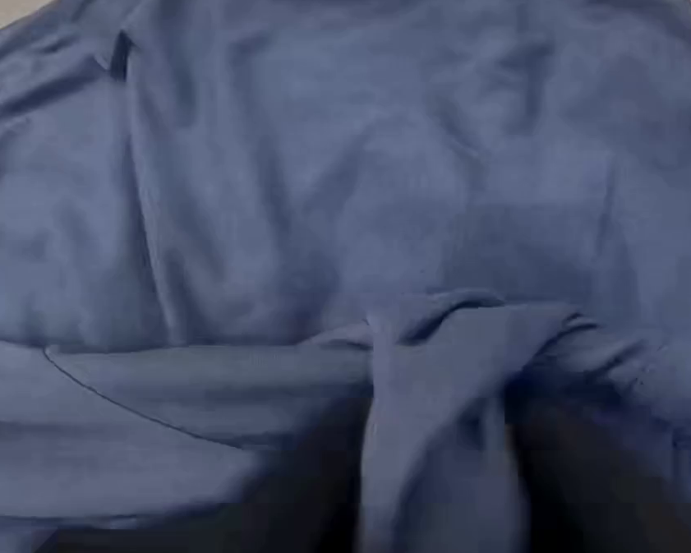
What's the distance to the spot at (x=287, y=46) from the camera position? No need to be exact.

0.16 metres

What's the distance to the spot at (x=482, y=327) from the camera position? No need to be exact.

0.11 metres

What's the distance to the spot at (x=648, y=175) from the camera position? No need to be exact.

0.11 metres

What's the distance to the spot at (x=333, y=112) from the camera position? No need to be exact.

0.15 metres

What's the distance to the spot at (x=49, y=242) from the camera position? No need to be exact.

0.18 metres

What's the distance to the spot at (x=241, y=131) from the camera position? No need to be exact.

0.16 metres

